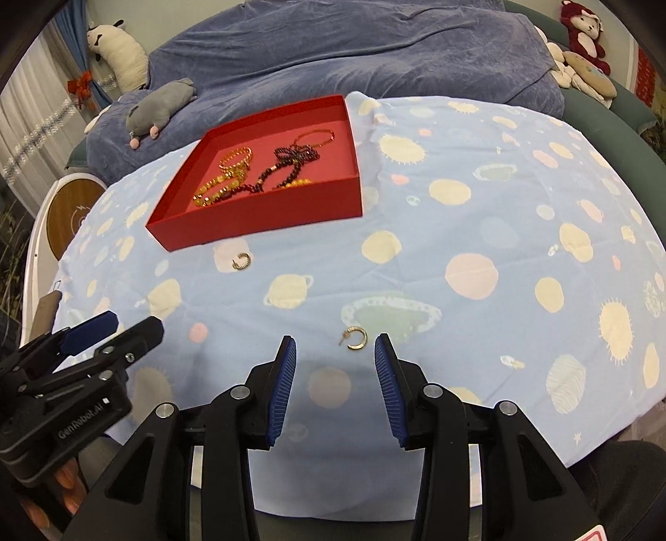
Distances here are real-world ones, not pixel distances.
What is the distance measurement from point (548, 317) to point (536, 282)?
0.109 ft

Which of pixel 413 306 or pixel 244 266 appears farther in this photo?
pixel 244 266

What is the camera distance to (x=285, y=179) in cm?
29.8

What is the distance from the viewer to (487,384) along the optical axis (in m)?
0.145

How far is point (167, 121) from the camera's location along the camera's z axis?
81.0cm

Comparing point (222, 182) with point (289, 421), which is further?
point (222, 182)

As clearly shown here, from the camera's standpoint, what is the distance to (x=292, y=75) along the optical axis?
75.8cm

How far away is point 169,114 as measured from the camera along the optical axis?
0.810 meters

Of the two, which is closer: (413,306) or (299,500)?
(299,500)

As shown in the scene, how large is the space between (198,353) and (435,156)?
34.0 cm

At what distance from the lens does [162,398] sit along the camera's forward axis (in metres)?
0.177

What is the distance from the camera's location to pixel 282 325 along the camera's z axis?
19.8 centimetres

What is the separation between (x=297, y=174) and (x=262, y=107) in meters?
0.692

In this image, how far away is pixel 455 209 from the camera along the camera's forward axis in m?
0.230

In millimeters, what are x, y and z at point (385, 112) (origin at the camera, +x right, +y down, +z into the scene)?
(80, -263, 339)

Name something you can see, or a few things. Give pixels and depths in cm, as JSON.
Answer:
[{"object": "red box", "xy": [267, 217], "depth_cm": 23.6}]

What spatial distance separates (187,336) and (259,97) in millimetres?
899

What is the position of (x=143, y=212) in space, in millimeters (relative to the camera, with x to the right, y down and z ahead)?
(-330, -116, 346)
